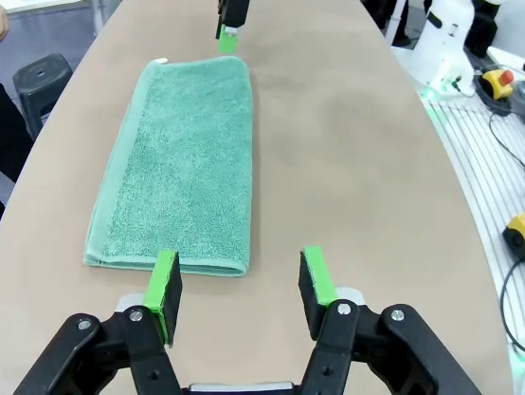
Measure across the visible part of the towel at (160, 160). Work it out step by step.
Actual span ≈ 17.4 cm
Edge pixels: (110, 157), (252, 168)
Span in the image = √((252 - 110)² + (168 - 157)²) = 142 px
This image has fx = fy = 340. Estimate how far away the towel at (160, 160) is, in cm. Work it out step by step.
Distance = focal length · actual span / span in the image = 340 · 17.4 / 142 = 41.7 cm
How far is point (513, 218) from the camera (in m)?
0.502
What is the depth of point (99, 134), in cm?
44.1
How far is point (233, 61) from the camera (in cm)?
51.8
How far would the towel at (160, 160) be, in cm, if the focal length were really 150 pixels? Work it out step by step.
Distance = focal length · actual span / span in the image = 150 · 17.4 / 142 = 18.4 cm
